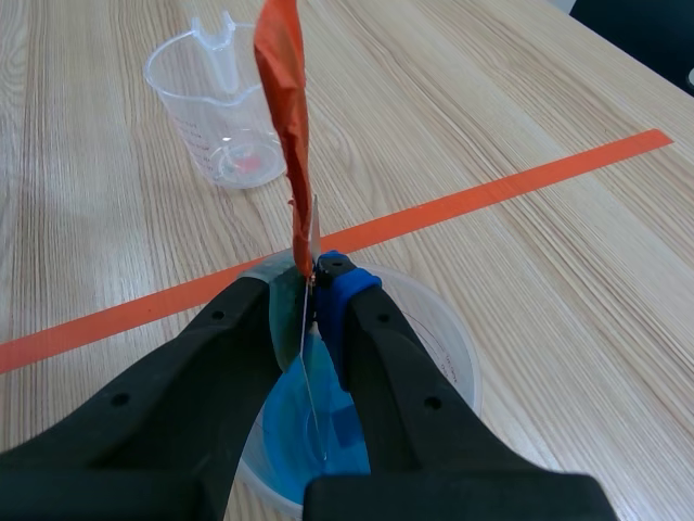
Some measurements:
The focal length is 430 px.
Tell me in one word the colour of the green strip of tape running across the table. Orange
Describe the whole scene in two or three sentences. A black gripper holds a thin, crinkled orange item above a clear container with something blue inside it. An empty clear cup with a spout stands farther back on a light wood-grain table. A strip of orange tape runs diagonally across the tabletop.
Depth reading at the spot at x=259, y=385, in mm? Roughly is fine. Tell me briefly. 109 mm or so.
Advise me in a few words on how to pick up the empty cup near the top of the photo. Grip its sides gently and keep it upright.
